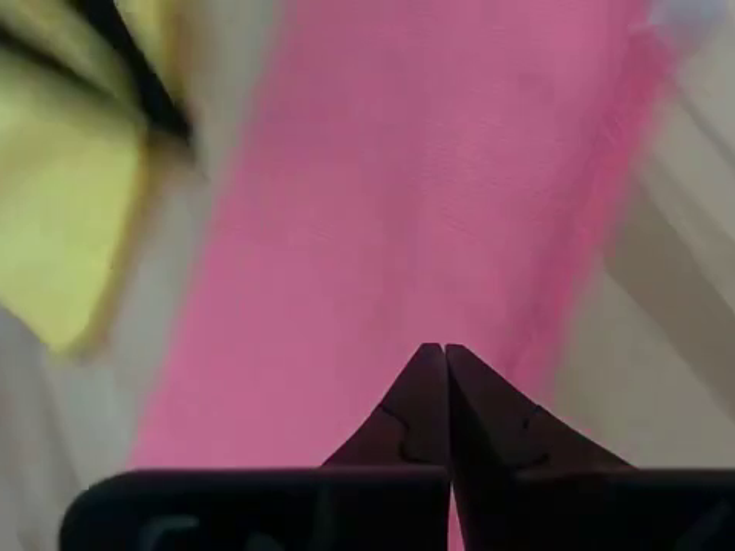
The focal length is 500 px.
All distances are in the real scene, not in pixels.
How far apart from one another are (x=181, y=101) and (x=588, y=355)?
203mm

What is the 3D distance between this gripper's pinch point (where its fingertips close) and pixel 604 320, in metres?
0.072

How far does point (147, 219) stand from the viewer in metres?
0.237

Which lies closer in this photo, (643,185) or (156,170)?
(643,185)

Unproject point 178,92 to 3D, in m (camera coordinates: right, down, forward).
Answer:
(-0.086, -0.084, 0.234)

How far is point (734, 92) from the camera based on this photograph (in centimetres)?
14.2

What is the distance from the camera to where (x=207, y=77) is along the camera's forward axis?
22.7 centimetres

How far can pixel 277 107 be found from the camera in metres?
0.211

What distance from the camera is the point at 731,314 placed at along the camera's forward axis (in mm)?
139

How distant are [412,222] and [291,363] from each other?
7.4cm

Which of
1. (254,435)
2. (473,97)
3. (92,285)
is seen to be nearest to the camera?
(473,97)

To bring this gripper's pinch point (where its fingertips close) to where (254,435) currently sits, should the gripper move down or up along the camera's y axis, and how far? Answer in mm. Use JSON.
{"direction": "down", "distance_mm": 46}

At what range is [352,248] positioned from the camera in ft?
0.631

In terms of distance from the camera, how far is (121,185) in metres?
0.244

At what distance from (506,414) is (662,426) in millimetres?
104

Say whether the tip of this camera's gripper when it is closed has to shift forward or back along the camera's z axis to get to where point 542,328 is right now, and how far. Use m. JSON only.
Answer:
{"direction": "forward", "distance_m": 0.053}

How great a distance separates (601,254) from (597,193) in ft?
0.066

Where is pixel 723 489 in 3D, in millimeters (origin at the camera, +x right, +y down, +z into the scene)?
(26, 16, 34)

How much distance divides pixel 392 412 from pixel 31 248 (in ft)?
0.865

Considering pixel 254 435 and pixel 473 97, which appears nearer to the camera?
pixel 473 97

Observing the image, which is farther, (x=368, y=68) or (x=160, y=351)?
(x=160, y=351)

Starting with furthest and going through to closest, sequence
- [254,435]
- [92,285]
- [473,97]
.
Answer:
[92,285], [254,435], [473,97]

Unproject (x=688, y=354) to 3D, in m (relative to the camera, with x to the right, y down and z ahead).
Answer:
(0.098, 0.024, 0.143)

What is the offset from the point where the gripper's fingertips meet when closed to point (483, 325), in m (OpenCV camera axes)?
(0.021, -0.002, 0.061)

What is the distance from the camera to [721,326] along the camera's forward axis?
0.139 m

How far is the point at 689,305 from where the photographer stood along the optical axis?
0.470 feet

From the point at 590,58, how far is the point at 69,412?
273 millimetres
